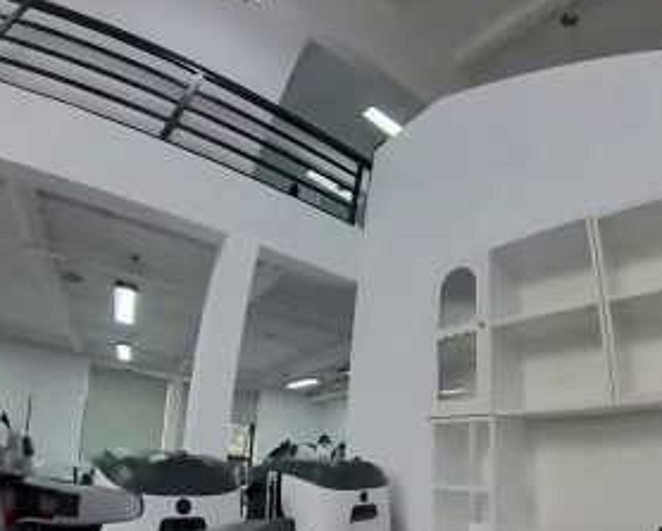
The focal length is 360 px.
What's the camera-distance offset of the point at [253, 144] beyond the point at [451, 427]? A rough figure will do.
approx. 1.9 m
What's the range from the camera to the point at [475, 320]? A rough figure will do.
approx. 1.2 m
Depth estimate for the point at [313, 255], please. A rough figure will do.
approx. 2.7 m
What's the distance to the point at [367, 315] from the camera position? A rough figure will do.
approx. 2.4 m
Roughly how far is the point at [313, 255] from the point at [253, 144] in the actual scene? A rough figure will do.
approx. 1.1 m
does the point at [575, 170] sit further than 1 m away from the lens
yep
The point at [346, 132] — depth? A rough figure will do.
approx. 5.6 m
